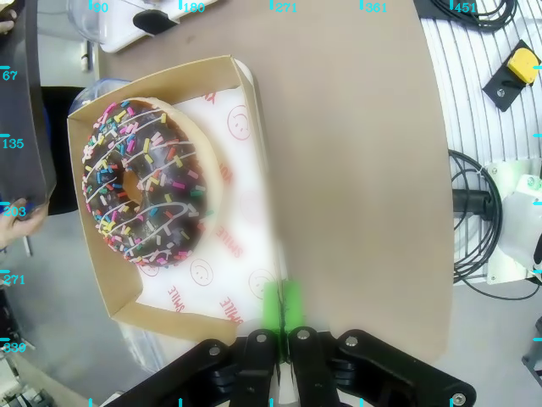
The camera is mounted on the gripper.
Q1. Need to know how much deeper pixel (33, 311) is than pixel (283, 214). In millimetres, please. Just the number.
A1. 2193

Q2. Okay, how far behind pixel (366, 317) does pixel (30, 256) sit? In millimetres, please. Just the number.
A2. 1950

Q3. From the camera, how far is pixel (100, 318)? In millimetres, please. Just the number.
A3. 2130

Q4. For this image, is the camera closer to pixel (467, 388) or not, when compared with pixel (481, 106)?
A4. Yes.

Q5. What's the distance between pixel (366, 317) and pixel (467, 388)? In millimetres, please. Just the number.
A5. 417

